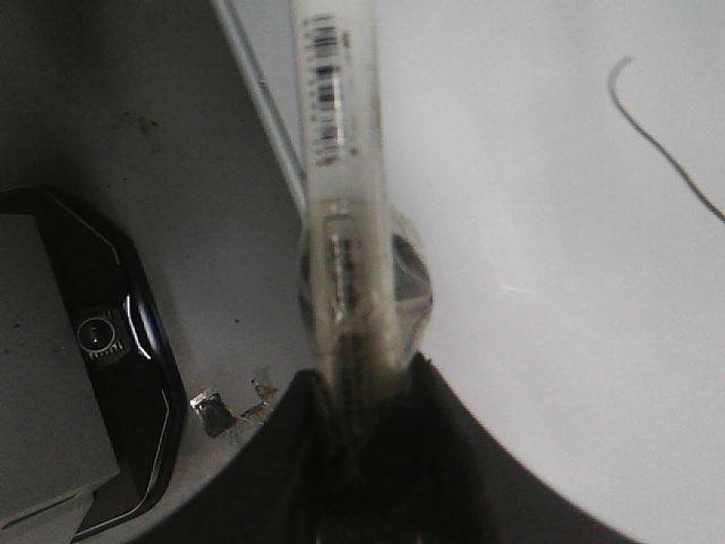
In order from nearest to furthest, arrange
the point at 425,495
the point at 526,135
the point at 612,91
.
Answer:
the point at 425,495, the point at 612,91, the point at 526,135

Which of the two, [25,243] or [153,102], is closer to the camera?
[25,243]

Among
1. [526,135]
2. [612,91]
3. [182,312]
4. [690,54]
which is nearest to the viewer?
[690,54]

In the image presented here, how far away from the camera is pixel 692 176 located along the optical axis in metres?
0.22

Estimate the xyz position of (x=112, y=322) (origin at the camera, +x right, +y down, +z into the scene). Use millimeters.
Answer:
(-361, 93, 823)

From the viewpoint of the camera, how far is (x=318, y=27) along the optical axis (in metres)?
0.10

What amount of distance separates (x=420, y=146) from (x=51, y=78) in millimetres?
933

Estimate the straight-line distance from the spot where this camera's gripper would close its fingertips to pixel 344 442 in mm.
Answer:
32

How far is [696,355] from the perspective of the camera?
229 mm

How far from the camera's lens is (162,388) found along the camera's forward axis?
0.88 meters

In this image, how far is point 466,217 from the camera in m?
0.29

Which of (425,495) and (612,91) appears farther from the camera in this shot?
(612,91)

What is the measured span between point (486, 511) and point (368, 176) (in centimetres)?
5.9

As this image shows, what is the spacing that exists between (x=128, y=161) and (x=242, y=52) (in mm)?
701

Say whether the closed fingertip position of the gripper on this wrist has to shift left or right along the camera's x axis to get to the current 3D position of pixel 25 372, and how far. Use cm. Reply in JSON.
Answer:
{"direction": "left", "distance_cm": 38.6}

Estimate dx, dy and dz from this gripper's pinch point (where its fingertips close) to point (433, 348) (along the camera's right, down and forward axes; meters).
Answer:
(0.040, 0.020, 0.206)

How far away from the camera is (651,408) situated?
0.24 metres

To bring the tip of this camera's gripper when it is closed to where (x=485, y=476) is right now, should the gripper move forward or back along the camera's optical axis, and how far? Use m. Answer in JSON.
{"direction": "back", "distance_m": 0.044}

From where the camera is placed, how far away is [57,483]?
2.079 feet

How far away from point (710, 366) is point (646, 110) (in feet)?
0.35

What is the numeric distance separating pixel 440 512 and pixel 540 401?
0.771 ft

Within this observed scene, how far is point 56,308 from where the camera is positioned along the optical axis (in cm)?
75.1

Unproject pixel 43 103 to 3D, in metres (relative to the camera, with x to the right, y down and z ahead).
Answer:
(-0.549, -0.270, 0.981)

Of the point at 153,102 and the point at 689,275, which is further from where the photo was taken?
the point at 153,102

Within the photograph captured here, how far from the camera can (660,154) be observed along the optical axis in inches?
8.77

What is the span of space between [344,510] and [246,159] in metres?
1.01

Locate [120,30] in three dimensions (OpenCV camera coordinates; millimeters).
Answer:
(-433, -416, 1023)
